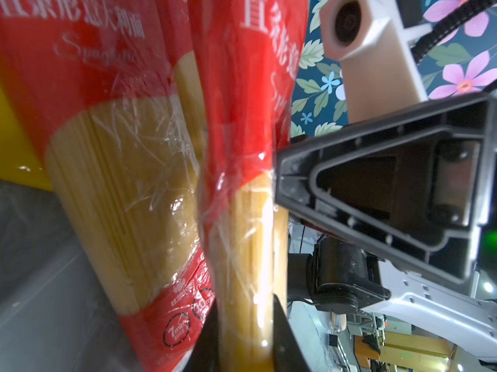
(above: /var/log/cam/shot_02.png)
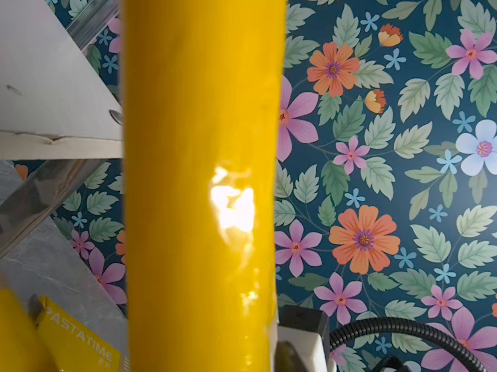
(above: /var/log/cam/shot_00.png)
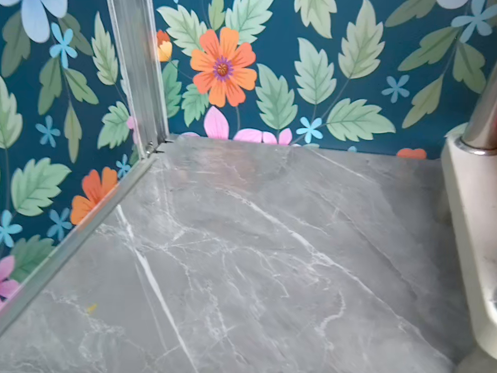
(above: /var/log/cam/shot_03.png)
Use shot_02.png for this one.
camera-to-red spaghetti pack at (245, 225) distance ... 6.0 cm
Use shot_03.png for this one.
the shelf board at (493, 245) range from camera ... 19.1 cm
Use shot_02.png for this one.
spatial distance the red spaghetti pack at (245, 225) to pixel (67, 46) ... 10.6 cm
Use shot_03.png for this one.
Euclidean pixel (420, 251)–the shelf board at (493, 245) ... 9.7 cm
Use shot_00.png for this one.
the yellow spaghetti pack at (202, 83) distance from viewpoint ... 4.6 cm
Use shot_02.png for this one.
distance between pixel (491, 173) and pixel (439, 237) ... 2.6 cm
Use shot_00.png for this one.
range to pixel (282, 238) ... 63.3 cm
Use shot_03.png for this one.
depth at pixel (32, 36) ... 32.2 cm
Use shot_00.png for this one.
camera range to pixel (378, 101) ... 57.7 cm
